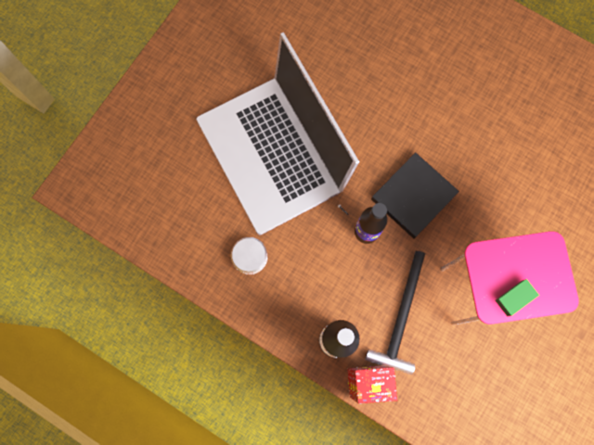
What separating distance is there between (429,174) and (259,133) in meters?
0.43

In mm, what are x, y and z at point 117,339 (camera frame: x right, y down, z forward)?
(-636, 416, 2226)

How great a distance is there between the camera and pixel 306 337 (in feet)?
4.81

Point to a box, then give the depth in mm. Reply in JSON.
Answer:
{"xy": [372, 384], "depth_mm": 1260}

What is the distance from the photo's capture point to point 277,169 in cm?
153.7

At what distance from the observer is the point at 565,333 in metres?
1.47

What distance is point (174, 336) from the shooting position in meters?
2.23

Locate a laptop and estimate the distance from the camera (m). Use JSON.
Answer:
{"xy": [279, 146], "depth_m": 1.550}

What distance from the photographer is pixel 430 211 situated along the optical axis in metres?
1.50

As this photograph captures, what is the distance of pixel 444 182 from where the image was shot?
1515 millimetres

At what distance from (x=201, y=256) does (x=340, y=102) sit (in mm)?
518

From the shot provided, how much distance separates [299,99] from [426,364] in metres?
0.69

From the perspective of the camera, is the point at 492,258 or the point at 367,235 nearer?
the point at 492,258

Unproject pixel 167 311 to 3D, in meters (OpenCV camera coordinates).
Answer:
(-0.463, 0.317, 2.248)

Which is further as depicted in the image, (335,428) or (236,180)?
(335,428)

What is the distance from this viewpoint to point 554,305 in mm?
1211

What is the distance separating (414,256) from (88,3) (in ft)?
5.82

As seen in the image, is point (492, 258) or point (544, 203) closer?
point (492, 258)

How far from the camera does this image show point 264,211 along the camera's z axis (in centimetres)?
151.5
